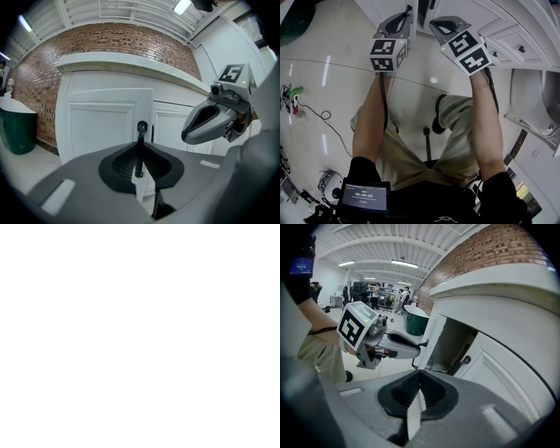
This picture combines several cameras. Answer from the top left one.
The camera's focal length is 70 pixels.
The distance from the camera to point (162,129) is 23.7cm.
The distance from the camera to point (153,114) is 23.1cm.
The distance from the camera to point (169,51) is 89.2cm.
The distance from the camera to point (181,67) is 92.6cm.
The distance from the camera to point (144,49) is 76.5cm.
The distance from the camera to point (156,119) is 23.3cm.
